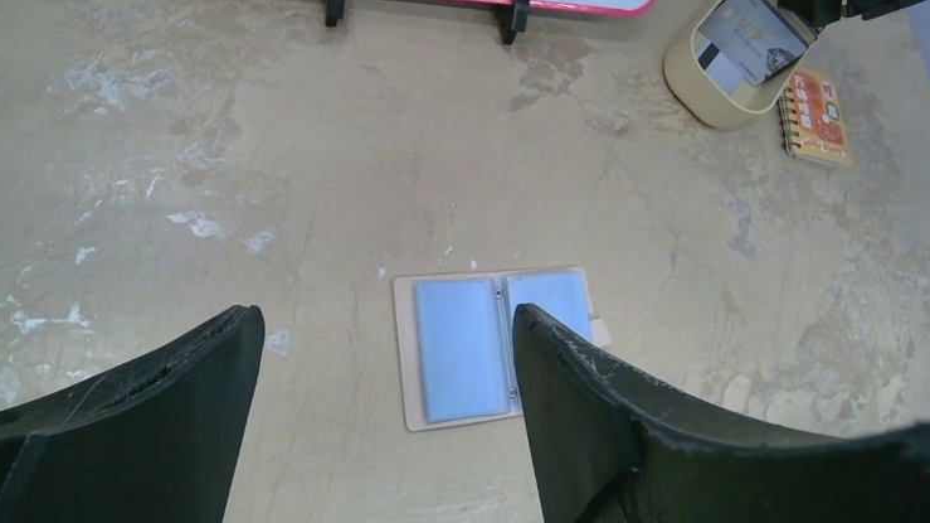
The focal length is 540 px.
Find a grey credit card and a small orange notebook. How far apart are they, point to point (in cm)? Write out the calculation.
Grey credit card: at (745, 28), depth ≈ 52.2 cm
Small orange notebook: at (808, 103), depth ≈ 55.0 cm
Difference in the image plane ≈ 10.6 cm
Depth difference = 55.0 - 52.2 = 2.8 cm
Straight-line distance = sqrt(difference in the image plane^2 + depth difference^2) = sqrt(10.6^2 + 2.8^2) = 11.0 cm
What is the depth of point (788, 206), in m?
0.520
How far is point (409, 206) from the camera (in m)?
0.405
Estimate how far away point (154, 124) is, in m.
0.367
